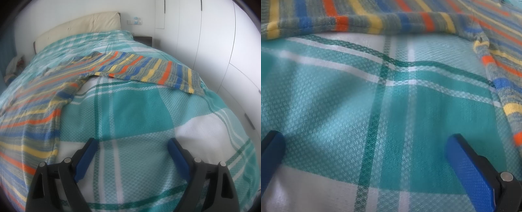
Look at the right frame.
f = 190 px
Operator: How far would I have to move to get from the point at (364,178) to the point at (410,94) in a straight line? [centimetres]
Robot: 6.1 cm
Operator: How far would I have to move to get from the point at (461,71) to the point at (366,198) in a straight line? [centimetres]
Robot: 12.0 cm
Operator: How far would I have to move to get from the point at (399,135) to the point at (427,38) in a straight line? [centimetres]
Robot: 10.2 cm
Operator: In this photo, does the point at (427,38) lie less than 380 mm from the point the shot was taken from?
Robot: yes
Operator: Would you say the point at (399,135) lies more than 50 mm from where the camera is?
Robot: yes
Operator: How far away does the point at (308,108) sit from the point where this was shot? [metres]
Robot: 0.099 m
